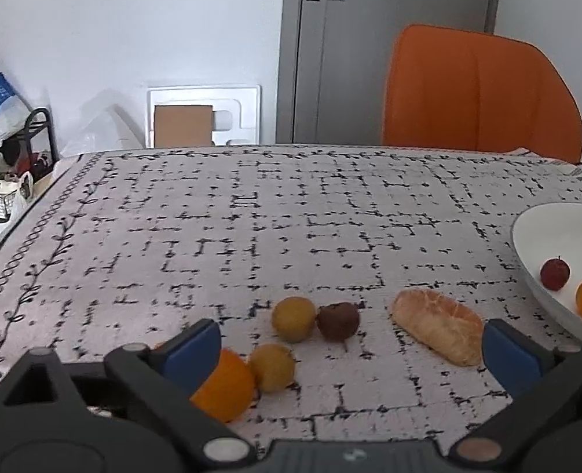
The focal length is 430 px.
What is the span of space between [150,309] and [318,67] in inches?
60.04

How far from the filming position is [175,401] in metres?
0.076

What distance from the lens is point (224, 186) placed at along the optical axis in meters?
0.427

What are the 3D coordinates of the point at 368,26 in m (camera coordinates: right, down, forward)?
(0.283, -0.820, 1.522)

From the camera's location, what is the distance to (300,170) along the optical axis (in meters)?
0.467

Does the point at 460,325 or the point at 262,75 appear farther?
the point at 262,75

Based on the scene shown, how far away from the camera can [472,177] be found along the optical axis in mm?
453

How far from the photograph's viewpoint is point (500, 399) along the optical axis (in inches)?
8.33

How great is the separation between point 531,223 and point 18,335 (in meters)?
0.397

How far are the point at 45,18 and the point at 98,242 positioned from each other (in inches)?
64.70

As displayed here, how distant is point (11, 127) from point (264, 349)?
172.8 centimetres

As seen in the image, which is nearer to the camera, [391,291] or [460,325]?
[460,325]

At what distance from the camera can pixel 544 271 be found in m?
0.285

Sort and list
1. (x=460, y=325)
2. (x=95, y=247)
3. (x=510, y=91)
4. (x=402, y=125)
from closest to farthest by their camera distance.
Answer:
(x=460, y=325)
(x=95, y=247)
(x=402, y=125)
(x=510, y=91)

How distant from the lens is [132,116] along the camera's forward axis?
166.7 cm

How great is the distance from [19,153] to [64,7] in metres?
0.619

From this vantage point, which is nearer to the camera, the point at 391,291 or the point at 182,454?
the point at 182,454

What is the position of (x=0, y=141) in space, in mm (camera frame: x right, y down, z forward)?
(-1178, -356, 1402)

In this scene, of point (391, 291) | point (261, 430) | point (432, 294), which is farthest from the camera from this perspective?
point (391, 291)

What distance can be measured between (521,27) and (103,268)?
1.648m

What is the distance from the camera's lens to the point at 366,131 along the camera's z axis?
1.755 meters

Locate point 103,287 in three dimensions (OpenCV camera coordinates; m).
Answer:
(-0.134, 0.036, 0.284)

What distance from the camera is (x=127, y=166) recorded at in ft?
1.535
